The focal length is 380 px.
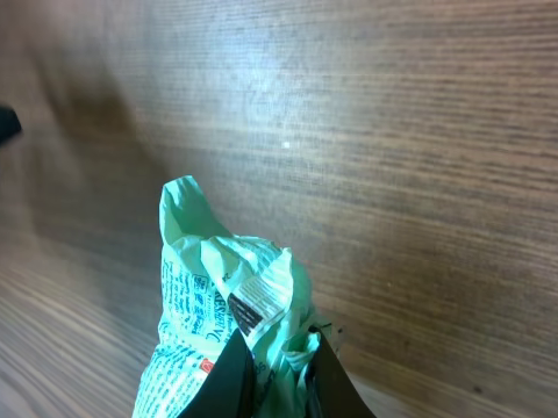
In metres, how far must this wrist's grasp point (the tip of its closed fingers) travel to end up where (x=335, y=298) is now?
0.081

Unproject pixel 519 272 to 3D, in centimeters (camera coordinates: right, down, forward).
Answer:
(8.7, 2.3, 13.5)

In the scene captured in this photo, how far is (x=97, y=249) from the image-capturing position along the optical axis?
0.845ft

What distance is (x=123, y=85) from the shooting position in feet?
0.744

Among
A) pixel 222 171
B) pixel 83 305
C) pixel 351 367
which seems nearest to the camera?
pixel 351 367

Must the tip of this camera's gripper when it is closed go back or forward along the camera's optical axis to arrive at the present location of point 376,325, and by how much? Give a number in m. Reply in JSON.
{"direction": "forward", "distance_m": 0.069}

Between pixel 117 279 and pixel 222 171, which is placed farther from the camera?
pixel 117 279

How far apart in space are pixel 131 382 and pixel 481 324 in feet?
0.729

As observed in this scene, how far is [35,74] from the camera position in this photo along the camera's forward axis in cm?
27.2

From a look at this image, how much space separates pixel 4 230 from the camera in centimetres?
32.0

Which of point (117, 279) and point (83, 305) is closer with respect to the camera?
point (117, 279)

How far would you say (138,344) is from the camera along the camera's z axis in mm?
246

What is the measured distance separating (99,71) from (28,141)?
9.9 centimetres

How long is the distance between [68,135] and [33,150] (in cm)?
4.7

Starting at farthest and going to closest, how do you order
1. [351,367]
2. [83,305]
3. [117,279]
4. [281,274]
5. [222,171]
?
[83,305] > [117,279] > [222,171] > [351,367] > [281,274]

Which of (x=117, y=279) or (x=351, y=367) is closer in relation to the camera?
(x=351, y=367)

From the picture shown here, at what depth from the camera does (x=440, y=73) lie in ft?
0.460

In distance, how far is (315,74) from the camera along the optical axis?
16.5 centimetres

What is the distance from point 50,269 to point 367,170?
0.259 m

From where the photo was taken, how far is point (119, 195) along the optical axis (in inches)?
9.43

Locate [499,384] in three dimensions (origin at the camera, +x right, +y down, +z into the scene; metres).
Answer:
(0.084, 0.067, 0.142)

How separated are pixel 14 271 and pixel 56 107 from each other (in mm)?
152

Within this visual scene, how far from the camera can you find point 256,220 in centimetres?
18.9

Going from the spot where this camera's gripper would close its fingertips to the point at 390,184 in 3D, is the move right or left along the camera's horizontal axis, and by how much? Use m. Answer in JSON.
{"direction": "right", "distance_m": 0.045}

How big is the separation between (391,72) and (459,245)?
73mm

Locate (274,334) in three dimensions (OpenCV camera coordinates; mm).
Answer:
(-1, 27, 81)

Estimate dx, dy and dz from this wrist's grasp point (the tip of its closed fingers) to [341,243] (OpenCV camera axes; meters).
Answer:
(0.027, -0.019, 0.073)
